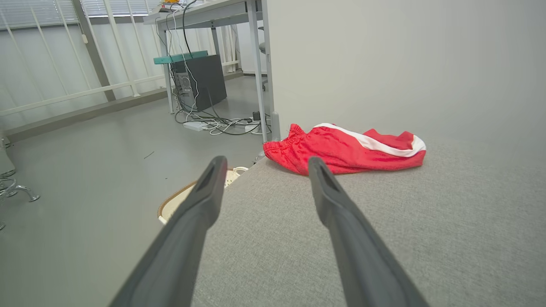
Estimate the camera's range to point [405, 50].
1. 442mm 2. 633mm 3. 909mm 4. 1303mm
2.
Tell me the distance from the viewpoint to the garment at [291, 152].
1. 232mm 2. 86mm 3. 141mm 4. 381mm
4.
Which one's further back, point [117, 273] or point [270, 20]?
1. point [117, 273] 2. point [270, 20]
2.
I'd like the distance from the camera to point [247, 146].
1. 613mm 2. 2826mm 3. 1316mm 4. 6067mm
3.
